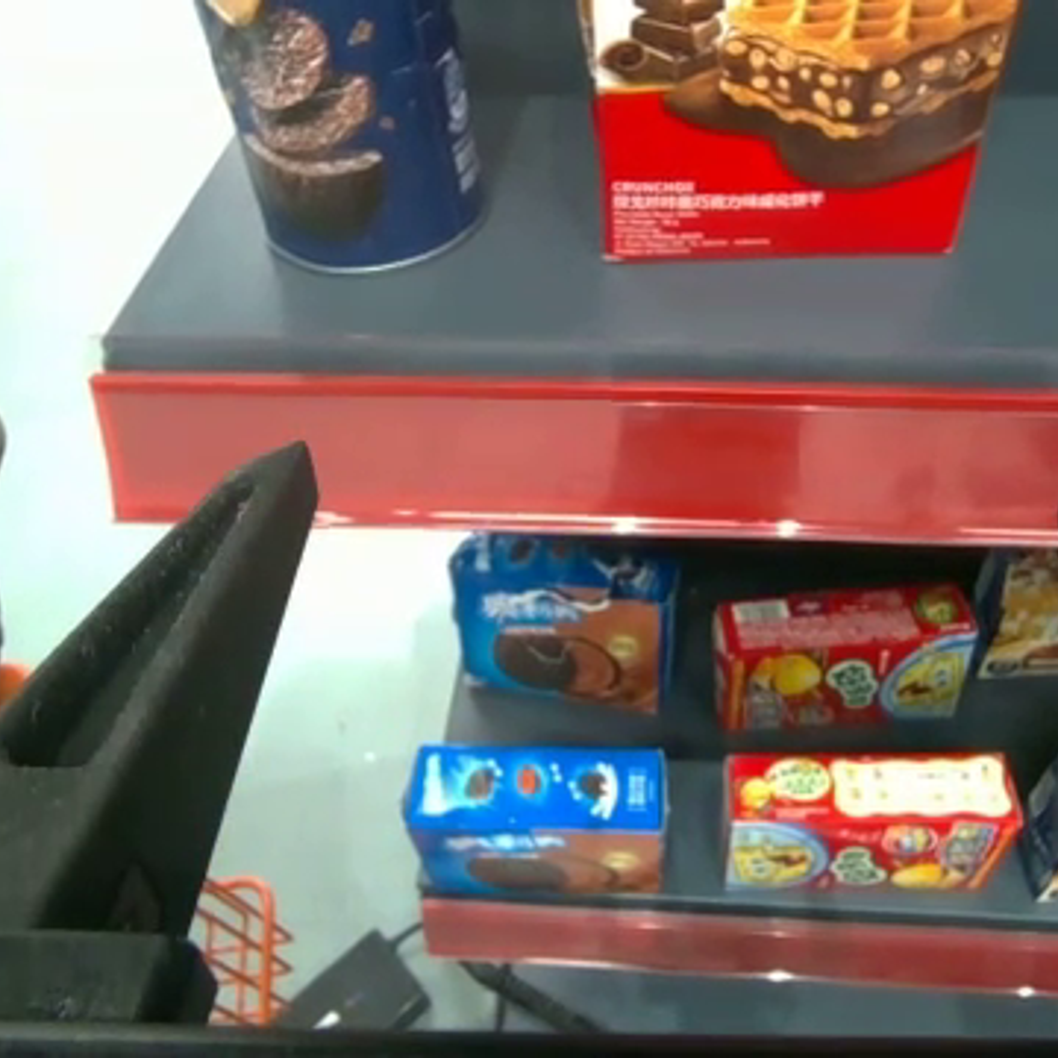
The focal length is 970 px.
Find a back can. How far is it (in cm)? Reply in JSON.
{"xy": [339, 69], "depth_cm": 21.4}
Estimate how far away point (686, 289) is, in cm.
24.2
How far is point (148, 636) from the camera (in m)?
0.095
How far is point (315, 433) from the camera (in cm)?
23.7
